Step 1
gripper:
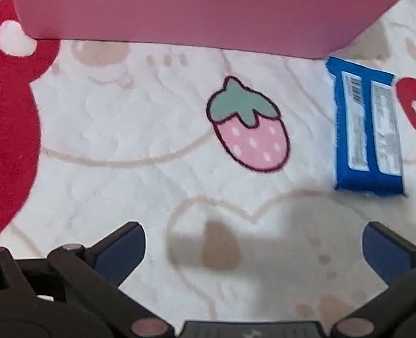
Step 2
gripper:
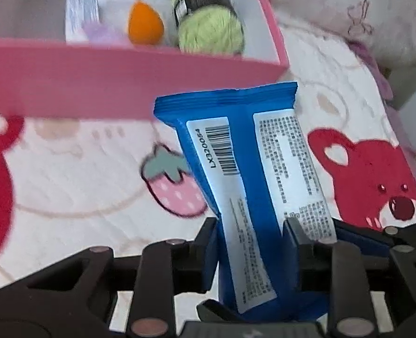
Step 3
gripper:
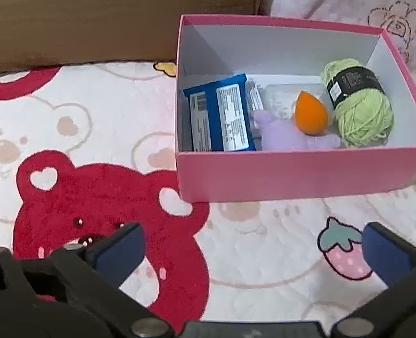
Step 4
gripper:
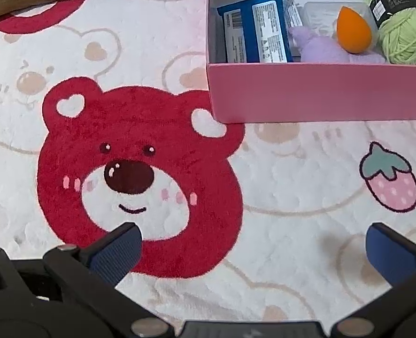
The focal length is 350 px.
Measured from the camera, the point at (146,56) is 42 centimeters away.
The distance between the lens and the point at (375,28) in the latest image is 37 centimeters.
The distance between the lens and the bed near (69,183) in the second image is 32 centimeters.
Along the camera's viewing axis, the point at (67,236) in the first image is 22 centimeters out.
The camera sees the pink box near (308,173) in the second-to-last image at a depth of 36 centimeters.
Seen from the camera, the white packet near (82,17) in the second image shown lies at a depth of 37 centimeters.
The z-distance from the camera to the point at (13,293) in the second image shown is 7 centimeters.
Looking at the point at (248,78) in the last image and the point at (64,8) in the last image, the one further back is the point at (64,8) in the last image.
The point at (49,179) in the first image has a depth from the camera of 23 centimeters.
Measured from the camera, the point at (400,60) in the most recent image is 36 centimeters away.
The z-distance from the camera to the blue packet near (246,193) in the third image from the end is 16 centimeters.
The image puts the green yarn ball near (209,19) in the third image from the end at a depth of 38 centimeters.
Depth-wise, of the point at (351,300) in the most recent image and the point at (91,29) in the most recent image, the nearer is the point at (351,300) in the most recent image.
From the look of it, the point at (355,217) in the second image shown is 40 centimeters from the camera.
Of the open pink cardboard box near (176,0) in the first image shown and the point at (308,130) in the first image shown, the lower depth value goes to the open pink cardboard box near (176,0) in the first image shown.
